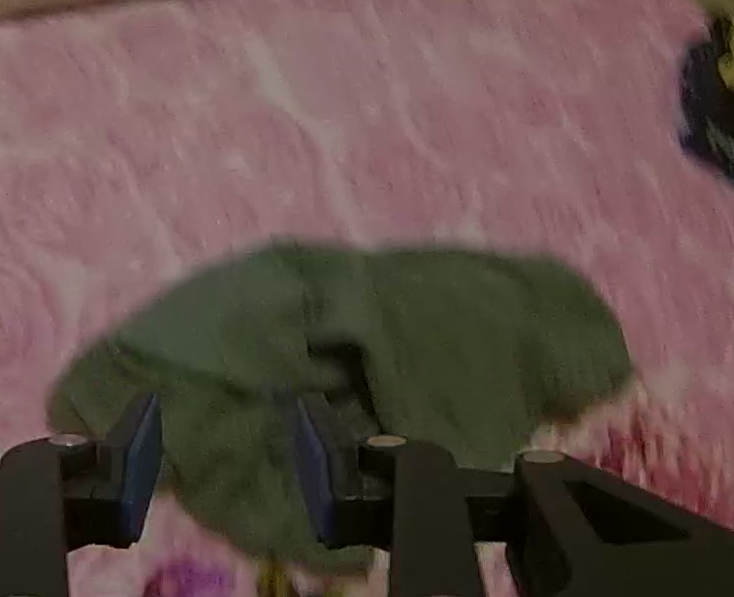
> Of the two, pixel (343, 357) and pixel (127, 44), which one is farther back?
The more distant is pixel (127, 44).
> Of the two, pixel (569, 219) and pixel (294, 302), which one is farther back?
The more distant is pixel (569, 219).
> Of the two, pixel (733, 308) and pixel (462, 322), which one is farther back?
The more distant is pixel (733, 308).
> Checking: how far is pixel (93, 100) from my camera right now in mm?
It's roughly 617 mm from the lens.
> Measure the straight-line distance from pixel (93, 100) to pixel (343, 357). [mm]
342 mm or so.
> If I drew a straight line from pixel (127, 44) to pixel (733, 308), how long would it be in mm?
About 680 mm, straight-line.
